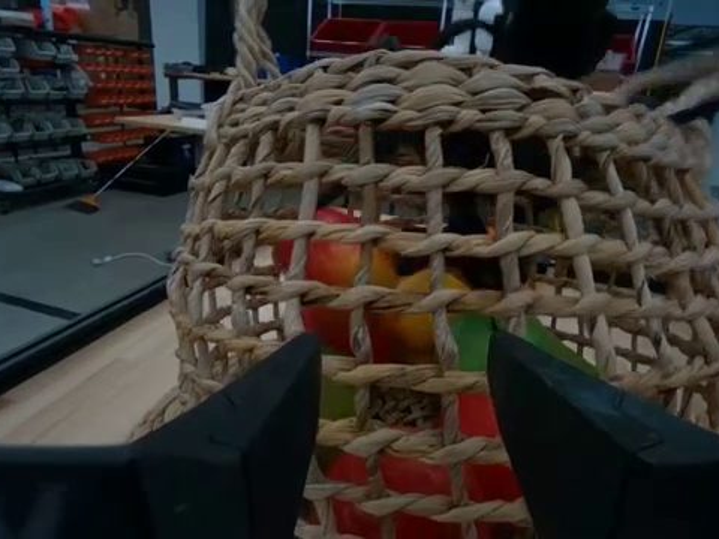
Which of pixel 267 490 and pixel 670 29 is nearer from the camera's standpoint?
pixel 267 490

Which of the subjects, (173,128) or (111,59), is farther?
(111,59)

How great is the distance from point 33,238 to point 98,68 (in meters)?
1.963

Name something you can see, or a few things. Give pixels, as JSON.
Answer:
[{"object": "weave", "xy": [403, 436]}]

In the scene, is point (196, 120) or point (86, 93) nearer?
point (196, 120)

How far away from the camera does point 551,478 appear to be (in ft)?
0.257

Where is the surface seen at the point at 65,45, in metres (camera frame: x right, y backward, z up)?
(-2.386, -3.958, 1.814)

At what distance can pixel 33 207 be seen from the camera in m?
3.693

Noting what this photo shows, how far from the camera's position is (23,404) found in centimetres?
35.7

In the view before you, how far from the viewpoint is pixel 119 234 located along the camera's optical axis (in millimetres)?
3285

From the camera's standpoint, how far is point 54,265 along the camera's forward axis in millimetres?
2735

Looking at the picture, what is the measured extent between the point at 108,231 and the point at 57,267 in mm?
664

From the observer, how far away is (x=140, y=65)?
469.7 centimetres

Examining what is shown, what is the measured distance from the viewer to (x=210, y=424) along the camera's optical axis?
6.5cm

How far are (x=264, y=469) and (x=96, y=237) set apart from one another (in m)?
3.605

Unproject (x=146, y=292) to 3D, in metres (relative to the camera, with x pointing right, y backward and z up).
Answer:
(-0.230, -0.525, -0.025)

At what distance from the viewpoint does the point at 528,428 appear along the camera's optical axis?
8.6cm

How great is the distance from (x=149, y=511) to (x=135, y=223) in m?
3.883
